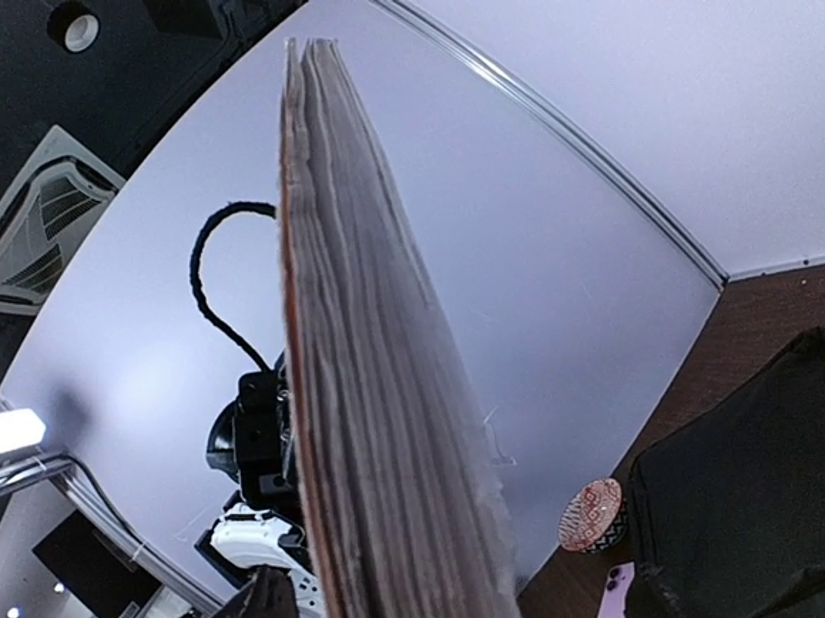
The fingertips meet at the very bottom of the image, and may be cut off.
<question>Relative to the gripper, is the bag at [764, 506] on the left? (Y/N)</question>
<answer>N</answer>
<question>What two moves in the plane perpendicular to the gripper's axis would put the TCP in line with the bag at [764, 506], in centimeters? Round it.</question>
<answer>right 26, down 17</answer>
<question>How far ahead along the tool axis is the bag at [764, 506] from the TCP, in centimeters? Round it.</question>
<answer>18</answer>
